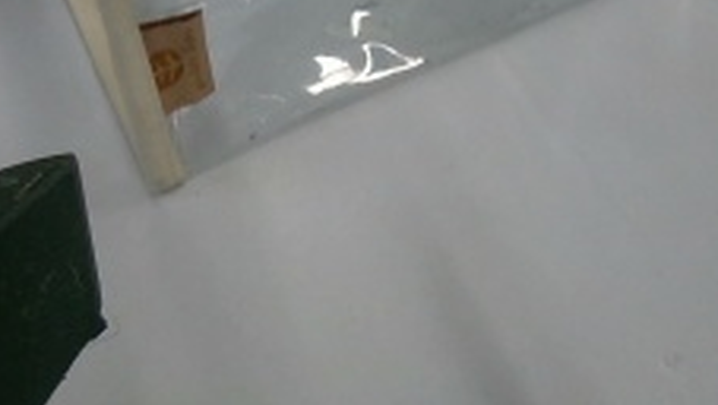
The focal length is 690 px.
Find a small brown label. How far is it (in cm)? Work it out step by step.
Location: (175, 36)
Edges: (153, 69), (208, 55)
Size in pixels = sqrt((208 - 153)**2 + (69 - 55)**2) = 57 px
Actual size ~ 1.6 cm
Depth = focal length * actual size / size in pixels = 690 * 1.6 / 57 = 19.4 cm
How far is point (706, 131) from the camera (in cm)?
21.4
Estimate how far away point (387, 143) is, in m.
0.221
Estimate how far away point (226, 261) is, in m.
0.206
